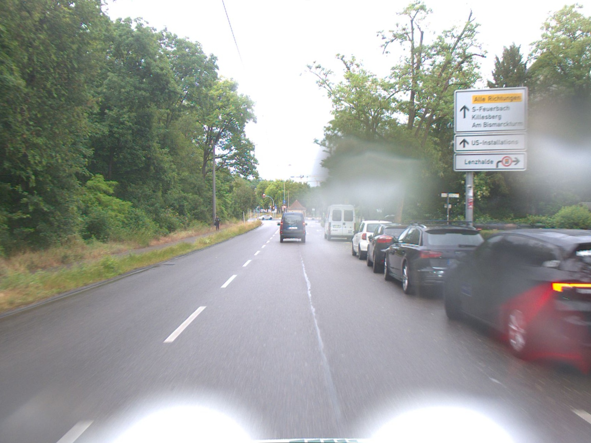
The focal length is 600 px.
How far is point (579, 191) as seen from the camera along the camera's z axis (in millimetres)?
37734

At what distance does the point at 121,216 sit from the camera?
38857mm

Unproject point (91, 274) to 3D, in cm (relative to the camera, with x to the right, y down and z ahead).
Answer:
(-521, 129, 1534)

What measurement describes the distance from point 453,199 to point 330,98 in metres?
11.0

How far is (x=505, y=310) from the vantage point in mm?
6282

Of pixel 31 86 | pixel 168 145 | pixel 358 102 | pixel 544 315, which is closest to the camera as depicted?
pixel 544 315

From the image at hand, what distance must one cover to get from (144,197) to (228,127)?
79.5 ft

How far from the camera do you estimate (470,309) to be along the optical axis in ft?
30.7

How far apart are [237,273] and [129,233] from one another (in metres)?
21.7

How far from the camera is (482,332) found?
8143mm

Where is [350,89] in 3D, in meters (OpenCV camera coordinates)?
(2.96, -6.79, 32.21)

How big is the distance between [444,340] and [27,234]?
20490 mm

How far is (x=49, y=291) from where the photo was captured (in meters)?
12.4

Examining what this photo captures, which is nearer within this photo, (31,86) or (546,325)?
(546,325)

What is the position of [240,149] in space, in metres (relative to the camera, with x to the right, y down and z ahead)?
(-7.07, -8.83, 76.37)

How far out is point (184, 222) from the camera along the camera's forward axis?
6281cm

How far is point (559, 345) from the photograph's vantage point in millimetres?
7340

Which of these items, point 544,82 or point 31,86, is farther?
point 544,82

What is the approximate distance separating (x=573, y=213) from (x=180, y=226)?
117ft

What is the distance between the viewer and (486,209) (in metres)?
37.8

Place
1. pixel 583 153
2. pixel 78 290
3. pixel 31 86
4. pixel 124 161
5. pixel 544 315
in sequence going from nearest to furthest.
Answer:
pixel 544 315, pixel 78 290, pixel 31 86, pixel 583 153, pixel 124 161

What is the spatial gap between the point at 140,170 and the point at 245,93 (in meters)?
31.6

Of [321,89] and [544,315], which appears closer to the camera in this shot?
[544,315]
